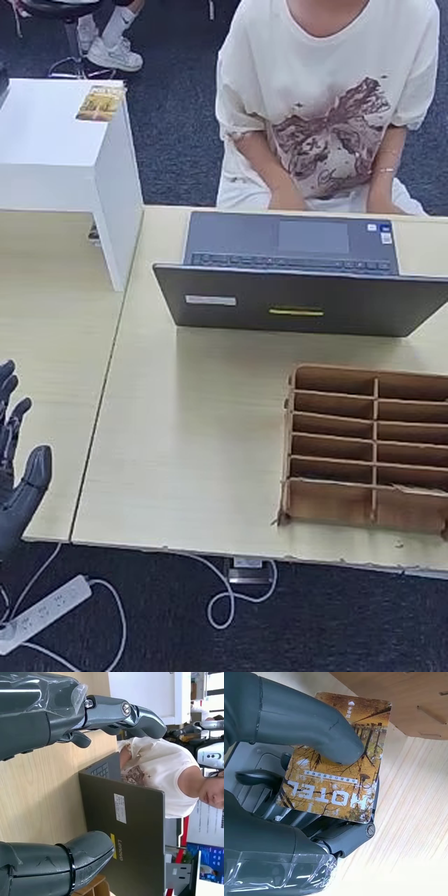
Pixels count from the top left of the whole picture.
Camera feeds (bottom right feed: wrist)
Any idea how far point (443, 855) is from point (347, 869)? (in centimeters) 14.9 centimeters or so.
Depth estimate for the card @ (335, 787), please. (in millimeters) Close to 120 millimeters.
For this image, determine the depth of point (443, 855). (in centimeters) Point (443, 855) sits about 27.4 centimeters away.
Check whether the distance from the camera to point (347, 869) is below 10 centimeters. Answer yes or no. No.
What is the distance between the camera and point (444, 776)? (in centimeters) 24.1 centimeters or so.
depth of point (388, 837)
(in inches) The camera is 9.3 inches from point (388, 837).
